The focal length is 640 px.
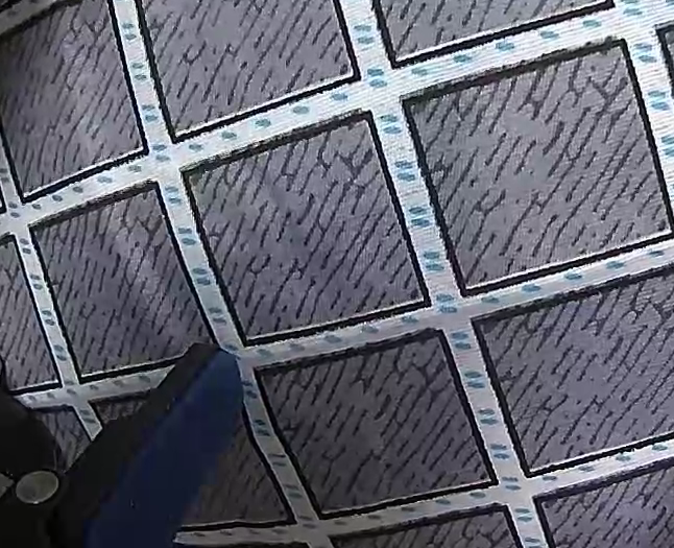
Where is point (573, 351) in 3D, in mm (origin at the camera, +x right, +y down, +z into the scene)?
(111, 39, 293)

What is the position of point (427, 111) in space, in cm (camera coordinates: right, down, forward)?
(3.9, -7.2, 27.5)

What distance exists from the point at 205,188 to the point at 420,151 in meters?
0.111

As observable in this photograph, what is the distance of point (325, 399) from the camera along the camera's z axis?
1.098 ft

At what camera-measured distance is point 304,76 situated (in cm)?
28.7

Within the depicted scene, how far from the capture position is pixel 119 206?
1.099 ft

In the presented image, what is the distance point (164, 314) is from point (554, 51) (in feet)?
0.794

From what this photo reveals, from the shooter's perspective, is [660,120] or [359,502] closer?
[660,120]

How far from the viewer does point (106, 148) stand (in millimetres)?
327

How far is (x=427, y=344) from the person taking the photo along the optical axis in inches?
12.19

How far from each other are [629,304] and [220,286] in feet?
0.665

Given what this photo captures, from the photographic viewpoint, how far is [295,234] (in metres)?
0.310

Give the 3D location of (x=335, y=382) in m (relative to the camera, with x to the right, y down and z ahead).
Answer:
(-0.002, 0.056, 0.330)

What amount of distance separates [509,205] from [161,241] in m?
0.180

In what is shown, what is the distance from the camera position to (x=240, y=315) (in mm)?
333

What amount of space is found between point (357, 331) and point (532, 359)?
0.281ft

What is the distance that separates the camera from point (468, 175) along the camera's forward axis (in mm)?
279

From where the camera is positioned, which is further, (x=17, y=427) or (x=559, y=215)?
(x=17, y=427)

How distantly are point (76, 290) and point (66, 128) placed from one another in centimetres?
9.2

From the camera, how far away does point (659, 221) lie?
0.262 metres
